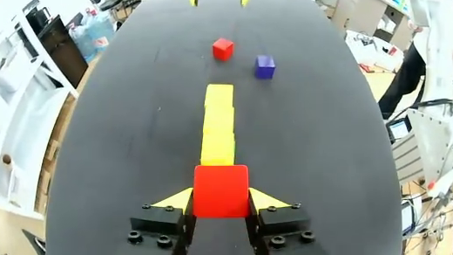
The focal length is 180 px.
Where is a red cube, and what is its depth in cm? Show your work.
Location: (221, 189)
Edges: (192, 191), (248, 191)
Apparent size = 248 − 192 = 56 px
True size ≈ 3.2 cm
Distance = focal length × true size / apparent size = 180 × 3.2 / 56 = 10.3 cm
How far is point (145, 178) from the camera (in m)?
0.249
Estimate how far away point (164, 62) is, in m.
0.370
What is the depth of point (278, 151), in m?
0.266
